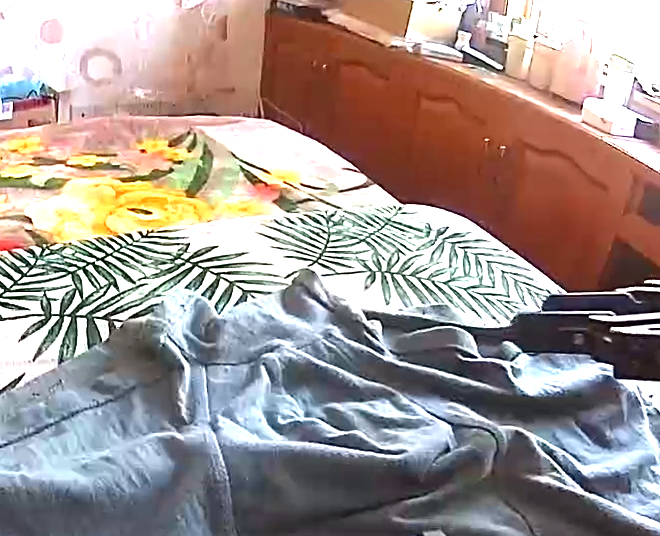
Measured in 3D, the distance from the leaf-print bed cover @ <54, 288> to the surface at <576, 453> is 0.293 metres.
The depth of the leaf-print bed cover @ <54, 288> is 0.313 metres.
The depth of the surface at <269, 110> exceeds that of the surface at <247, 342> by 1.999 metres.
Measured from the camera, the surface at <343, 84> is 1.945 metres away.
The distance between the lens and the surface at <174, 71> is 2.026 metres.
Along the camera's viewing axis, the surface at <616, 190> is 1.290 metres out.
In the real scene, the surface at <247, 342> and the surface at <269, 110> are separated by 2.103 metres, point to point.
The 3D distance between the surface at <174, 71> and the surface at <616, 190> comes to 1.467 metres.
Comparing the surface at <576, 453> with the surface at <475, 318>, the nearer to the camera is the surface at <576, 453>.
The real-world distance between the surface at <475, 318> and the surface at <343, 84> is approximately 1.680 metres.
